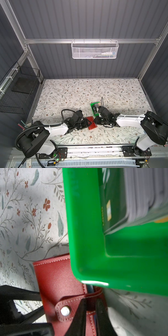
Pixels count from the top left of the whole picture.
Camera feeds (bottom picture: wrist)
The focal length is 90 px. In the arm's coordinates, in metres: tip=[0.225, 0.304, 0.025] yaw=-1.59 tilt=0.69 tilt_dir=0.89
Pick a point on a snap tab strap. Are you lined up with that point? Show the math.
Snap tab strap: pixel (78, 297)
Going straight down, the gripper lands at: (90, 303)
Error right in the picture: about -0.010 m
Error up in the picture: about 0.007 m
Picture right, in the arm's axes = (cos(yaw), sin(yaw)) = (cos(-1.59), sin(-1.59)) = (-0.019, -1.000)
Picture up, in the arm's axes = (-sin(yaw), cos(yaw)) = (1.000, -0.019)
Move = error right * picture right + error up * picture up = -0.010 * (-0.019, -1.000) + 0.007 * (1.000, -0.019) = (0.007, 0.010) m
Goal = tip + move = (0.225, 0.304) + (0.007, 0.010) = (0.232, 0.314) m
Distance to move = sqrt(0.007^2 + 0.010^2) = 0.012 m
Lined up (within 0.02 m)? 0.012 < 0.02, so yes
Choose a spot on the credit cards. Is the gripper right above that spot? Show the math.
Credit cards: pixel (165, 189)
Going straight down, the gripper lands at: (90, 303)
Error right in the picture: about 0.054 m
Error up in the picture: about 0.073 m
Picture right, in the arm's axes = (cos(yaw), sin(yaw)) = (cos(-1.59), sin(-1.59)) = (-0.019, -1.000)
Picture up, in the arm's axes = (-sin(yaw), cos(yaw)) = (1.000, -0.019)
Move = error right * picture right + error up * picture up = 0.054 * (-0.019, -1.000) + 0.073 * (1.000, -0.019) = (0.072, -0.055) m
Goal = tip + move = (0.225, 0.304) + (0.072, -0.055) = (0.297, 0.249) m
Distance to move = sqrt(0.072^2 + (-0.055)^2) = 0.091 m
Lined up (within 0.02 m)? 0.091 >= 0.02, so no
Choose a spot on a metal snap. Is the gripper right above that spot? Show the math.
Metal snap: pixel (65, 310)
Going straight down, the gripper lands at: (90, 303)
Error right in the picture: about -0.022 m
Error up in the picture: about -0.007 m
Picture right, in the arm's axes = (cos(yaw), sin(yaw)) = (cos(-1.59), sin(-1.59)) = (-0.019, -1.000)
Picture up, in the arm's axes = (-sin(yaw), cos(yaw)) = (1.000, -0.019)
Move = error right * picture right + error up * picture up = -0.022 * (-0.019, -1.000) + (-0.007) * (1.000, -0.019) = (-0.007, 0.022) m
Goal = tip + move = (0.225, 0.304) + (-0.007, 0.022) = (0.218, 0.326) m
Distance to move = sqrt((-0.007)^2 + 0.022^2) = 0.023 m
Lined up (within 0.02 m)? 0.023 >= 0.02, so no
